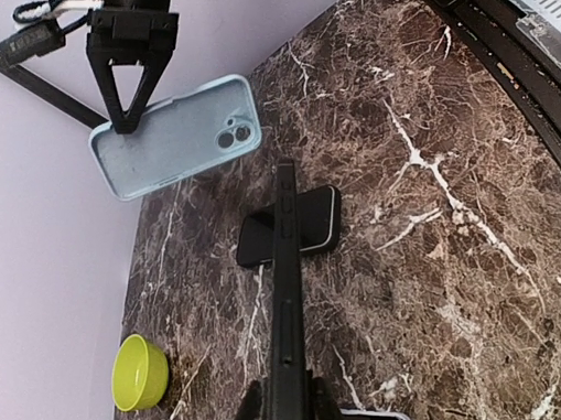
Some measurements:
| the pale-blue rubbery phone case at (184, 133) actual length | 15 cm |
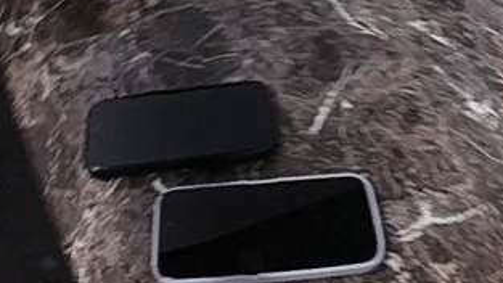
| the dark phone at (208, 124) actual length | 15 cm |
